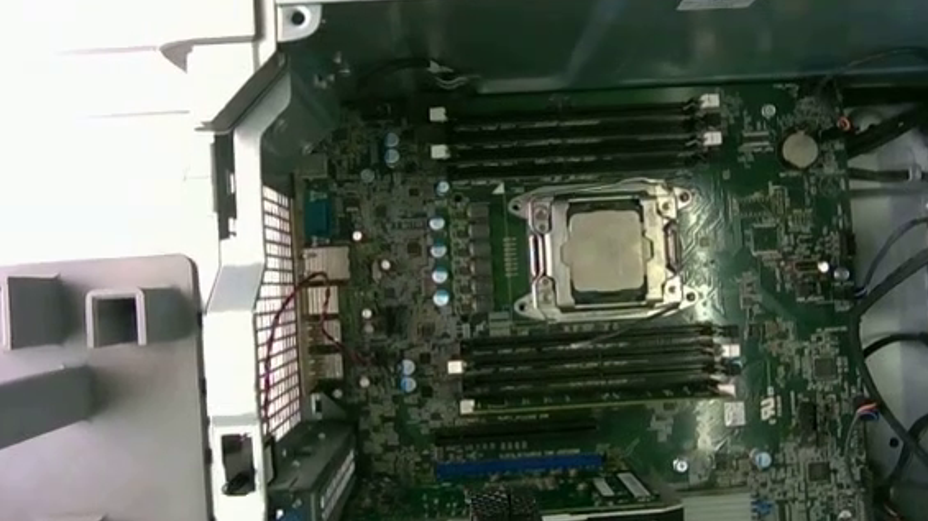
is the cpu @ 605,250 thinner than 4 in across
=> Yes
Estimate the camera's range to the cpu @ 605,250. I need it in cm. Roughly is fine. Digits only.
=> 35
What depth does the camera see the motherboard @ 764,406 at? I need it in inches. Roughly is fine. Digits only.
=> 14
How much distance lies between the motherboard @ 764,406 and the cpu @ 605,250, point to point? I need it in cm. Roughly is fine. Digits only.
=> 13
